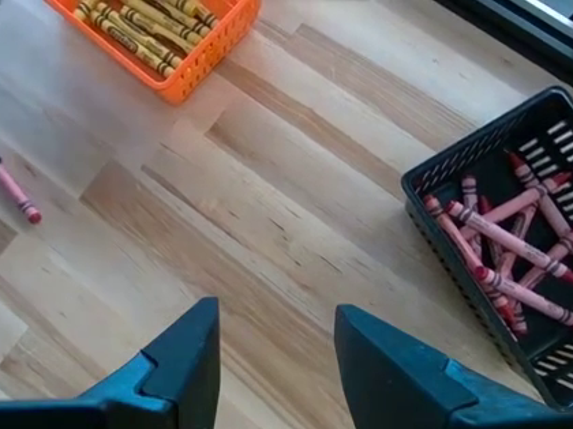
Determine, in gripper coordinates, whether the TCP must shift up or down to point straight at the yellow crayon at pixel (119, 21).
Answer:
To aim directly at the yellow crayon at pixel (119, 21), the end effector must shift, in its own frame, up.
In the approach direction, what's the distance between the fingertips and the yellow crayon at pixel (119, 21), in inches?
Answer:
The forward distance from the fingertips along the approach axis to the yellow crayon at pixel (119, 21) is 10.3 inches.
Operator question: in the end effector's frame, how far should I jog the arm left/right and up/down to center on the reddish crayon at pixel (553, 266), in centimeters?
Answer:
Aligning the claw with the reddish crayon at pixel (553, 266) in the gripper's frame takes 17.7 centimeters to the right and 5.1 centimeters down.
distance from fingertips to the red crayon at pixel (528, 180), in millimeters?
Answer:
The straight-line distance between the gripper tips and the red crayon at pixel (528, 180) is 263 millimeters.
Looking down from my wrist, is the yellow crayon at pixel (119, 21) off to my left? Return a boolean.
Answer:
true
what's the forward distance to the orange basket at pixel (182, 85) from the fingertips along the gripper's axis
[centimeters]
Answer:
To be level with the orange basket at pixel (182, 85), the gripper must still advance 20.8 centimeters.
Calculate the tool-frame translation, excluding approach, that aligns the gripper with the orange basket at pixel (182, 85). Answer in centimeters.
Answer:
The in-plane displacement from the gripper axis to the orange basket at pixel (182, 85) amounts to 5.3 centimeters to the left and 5.2 centimeters up.
